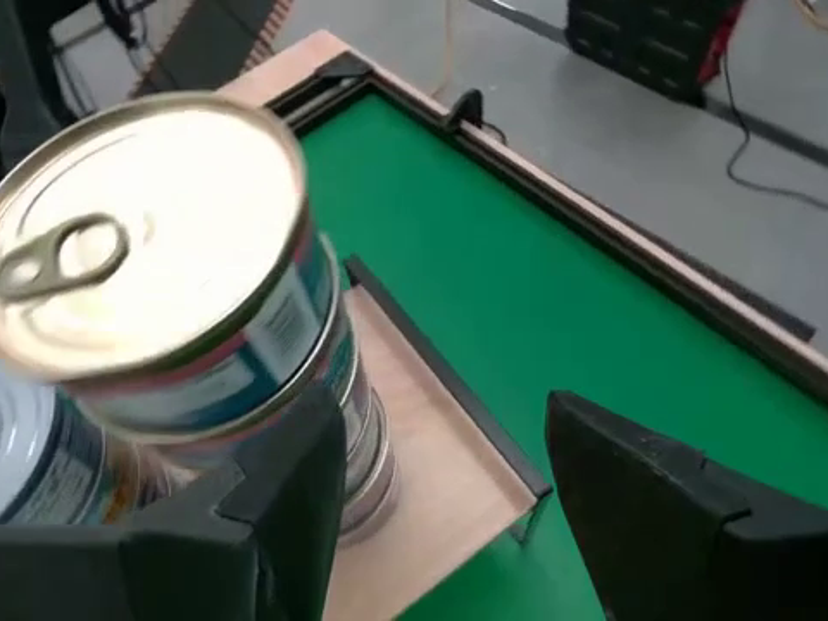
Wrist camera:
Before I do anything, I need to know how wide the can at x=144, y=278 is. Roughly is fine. 9 cm
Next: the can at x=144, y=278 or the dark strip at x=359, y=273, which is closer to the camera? The can
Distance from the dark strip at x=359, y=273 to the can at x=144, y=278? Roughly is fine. 27 cm
